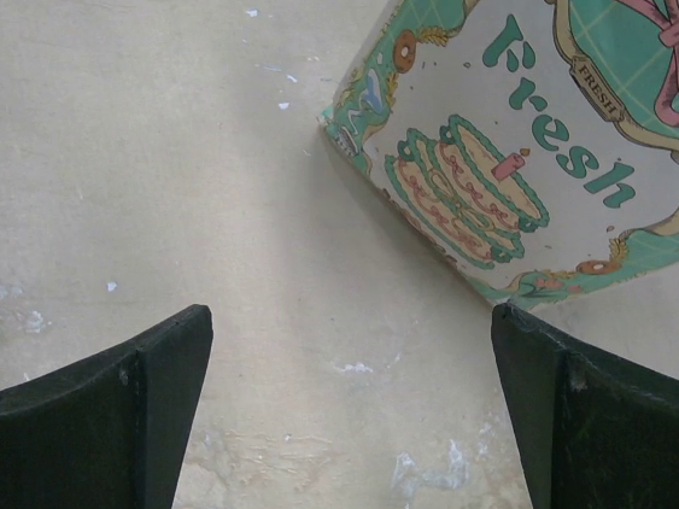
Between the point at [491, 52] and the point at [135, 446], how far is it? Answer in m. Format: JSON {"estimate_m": 0.182}
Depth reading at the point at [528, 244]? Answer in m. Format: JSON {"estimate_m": 0.241}
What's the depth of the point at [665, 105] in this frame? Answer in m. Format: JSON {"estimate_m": 0.146}
